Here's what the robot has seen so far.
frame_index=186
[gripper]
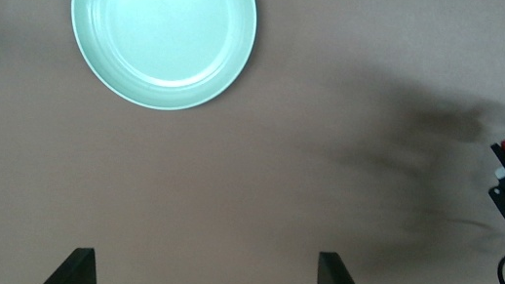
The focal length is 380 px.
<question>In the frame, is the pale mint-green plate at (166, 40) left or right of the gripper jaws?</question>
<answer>left</answer>
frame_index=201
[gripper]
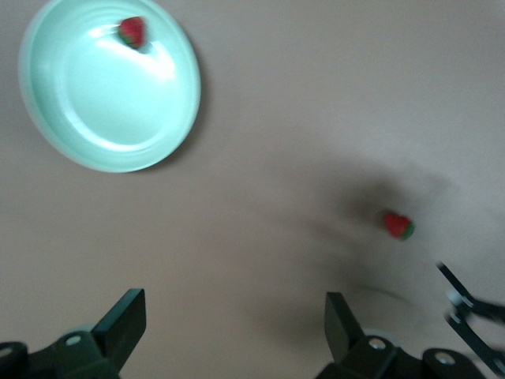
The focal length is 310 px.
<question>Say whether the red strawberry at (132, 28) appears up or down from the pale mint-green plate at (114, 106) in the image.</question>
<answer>up</answer>
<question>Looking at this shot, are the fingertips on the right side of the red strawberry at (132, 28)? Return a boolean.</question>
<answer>true</answer>
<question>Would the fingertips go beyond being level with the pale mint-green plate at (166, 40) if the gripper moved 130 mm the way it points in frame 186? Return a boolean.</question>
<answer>false</answer>
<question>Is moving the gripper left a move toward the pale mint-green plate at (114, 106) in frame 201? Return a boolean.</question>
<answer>true</answer>
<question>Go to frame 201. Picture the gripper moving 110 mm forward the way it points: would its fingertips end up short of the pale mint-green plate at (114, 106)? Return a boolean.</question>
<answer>true</answer>
